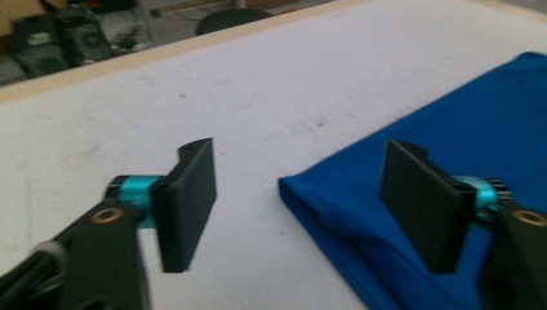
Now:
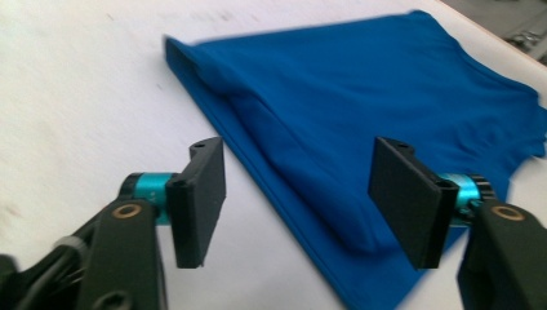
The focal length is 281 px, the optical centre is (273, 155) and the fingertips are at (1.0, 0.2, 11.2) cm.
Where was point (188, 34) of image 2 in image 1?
[294, 157]
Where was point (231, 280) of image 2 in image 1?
out of view
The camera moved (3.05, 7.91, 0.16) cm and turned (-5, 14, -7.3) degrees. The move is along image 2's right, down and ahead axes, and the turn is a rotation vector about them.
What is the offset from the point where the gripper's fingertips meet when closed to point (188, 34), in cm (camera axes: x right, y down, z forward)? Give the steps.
Match in image 1: (294, 157)
Lens distortion: small
With the camera's turn undone = (294, 157) rotated by (5, -14, 7.3) degrees = (226, 131)
Parallax in y = 131 − 34 = 97 px
Pixels from centre = 131 − 155 = -24 px
Depth = (focal length × move down − pixels from centre × move ahead) / parallax = (281 × 7.91 − (-24) × 0.16) / 97 = (2222.71 − (-3.84)) / 97 = 2226.55 / 97 = 23.0 cm
Right of the camera = (x − centre x) × depth / focal length = (188 − 273) × 23.0 / 281 = -7.0 cm
Down from the camera = (y − centre y) × depth / focal length = (34 − 155) × 23.0 / 281 = -9.9 cm
From the fingertips = (right, down, depth) − fingertips = (-7.0, -9.9, 23.0) − (1.0, 0.2, 11.2) = (-8.0, -10.1, 11.8) cm
Between the fingers? no
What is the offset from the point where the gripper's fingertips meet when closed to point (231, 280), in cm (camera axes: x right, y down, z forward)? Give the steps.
Match in image 1: out of view, so can't triangulate
Depth by eye ≈ 12.5 cm
Right of the camera = (x − centre x) × depth / focal length = (231 − 273) × 12.5 / 281 = -1.9 cm
Down from the camera = (y − centre y) × depth / focal length = (280 − 155) × 12.5 / 281 = 5.6 cm
From the fingertips = (right, down, depth) − fingertips = (-1.9, 5.6, 12.5) − (1.0, 0.2, 11.2) = (-2.9, 5.4, 1.3) cm
Between the fingers? no
